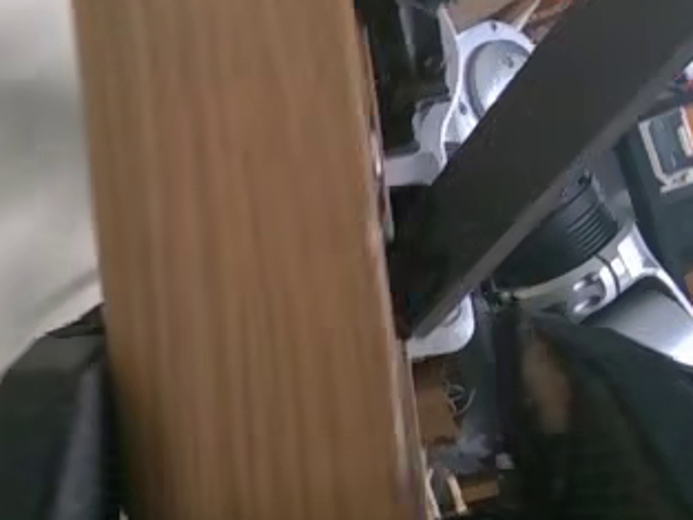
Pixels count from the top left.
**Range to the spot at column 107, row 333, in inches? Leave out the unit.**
3.2

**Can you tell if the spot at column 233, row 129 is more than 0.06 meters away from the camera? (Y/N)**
Y

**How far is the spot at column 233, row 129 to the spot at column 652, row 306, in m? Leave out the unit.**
0.315

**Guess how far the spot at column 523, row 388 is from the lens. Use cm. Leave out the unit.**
9.3

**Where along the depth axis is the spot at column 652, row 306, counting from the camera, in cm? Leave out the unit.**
36.7

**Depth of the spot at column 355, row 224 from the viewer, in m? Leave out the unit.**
0.082

